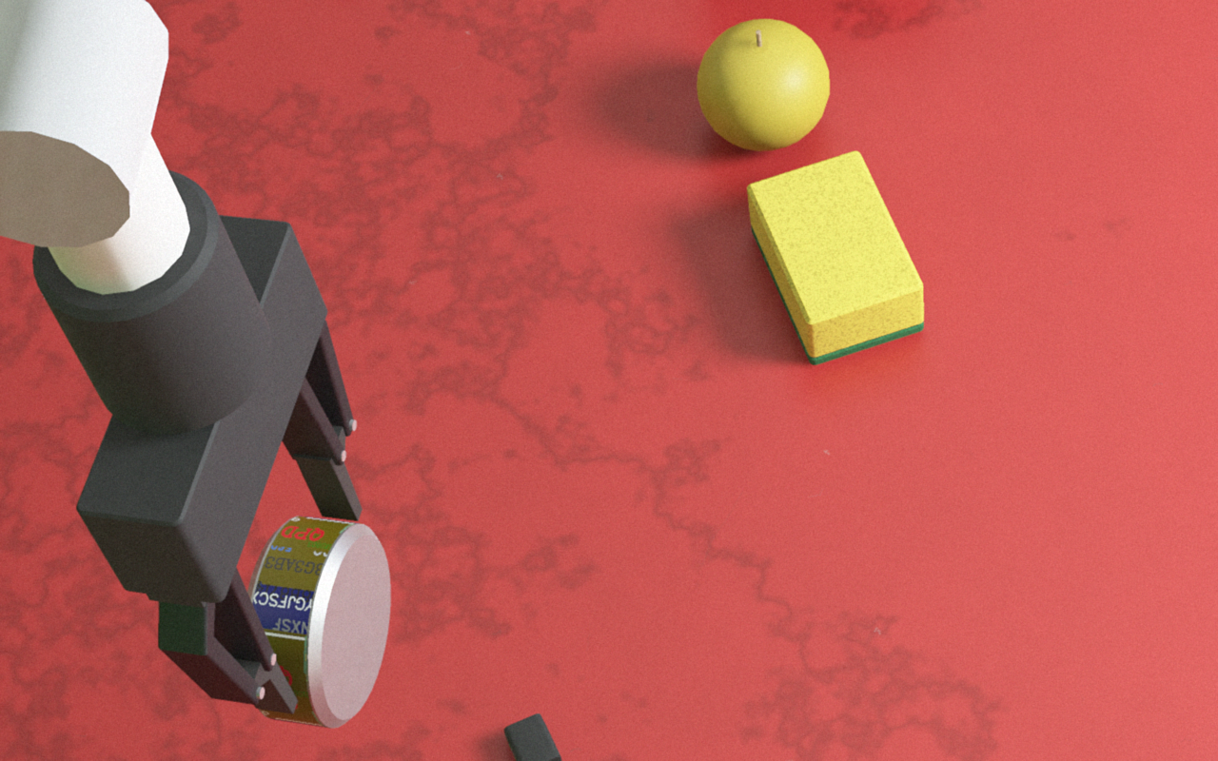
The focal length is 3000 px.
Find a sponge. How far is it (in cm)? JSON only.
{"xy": [835, 258], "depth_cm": 145.1}
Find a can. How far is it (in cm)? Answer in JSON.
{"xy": [324, 614], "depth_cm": 120.0}
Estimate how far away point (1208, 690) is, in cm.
134.2
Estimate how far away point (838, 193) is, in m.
1.473
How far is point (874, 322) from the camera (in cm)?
144.8
